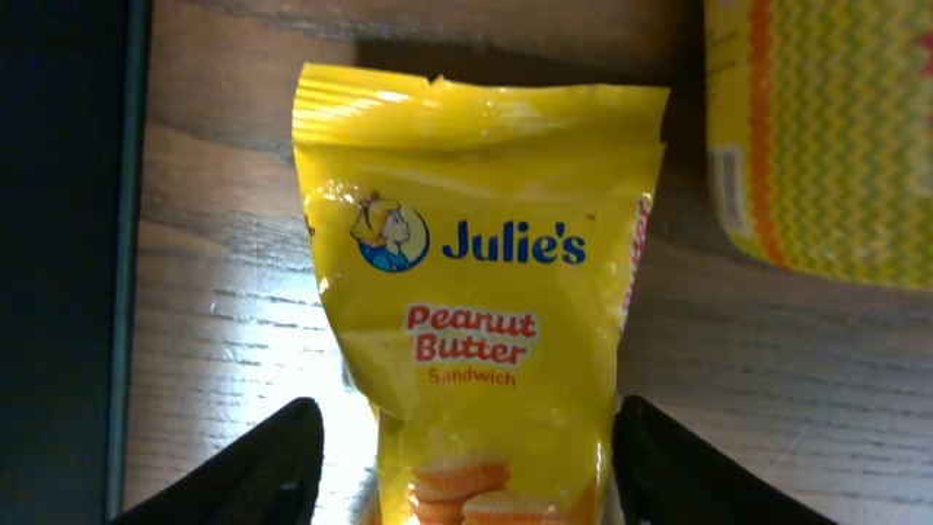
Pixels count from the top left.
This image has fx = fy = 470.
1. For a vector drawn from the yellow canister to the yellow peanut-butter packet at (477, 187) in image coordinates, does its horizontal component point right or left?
Left
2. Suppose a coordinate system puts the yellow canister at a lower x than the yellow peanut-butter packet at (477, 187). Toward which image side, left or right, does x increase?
Left
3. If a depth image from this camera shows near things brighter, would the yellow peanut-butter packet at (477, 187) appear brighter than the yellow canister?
No
